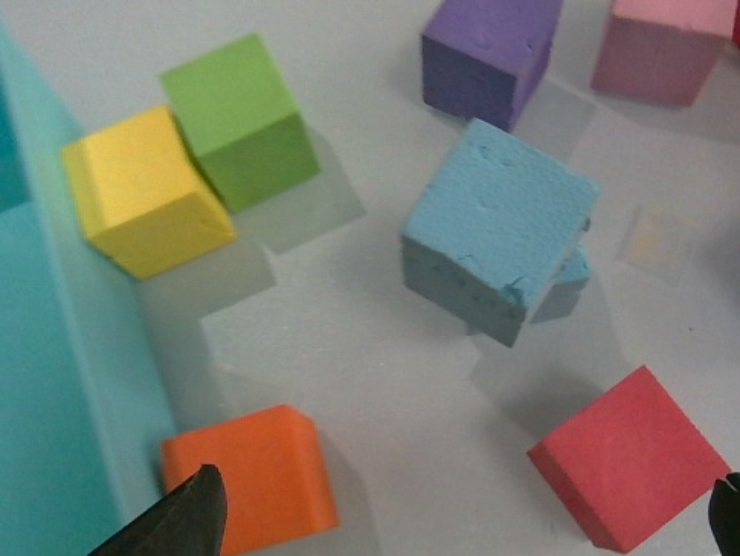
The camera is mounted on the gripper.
Lining the jaws up with the purple cube near (489,37) requires a translation of 0.036 metres right and 0.058 metres up.
To be level with the purple cube near (489,37), the gripper must still advance 0.299 metres.
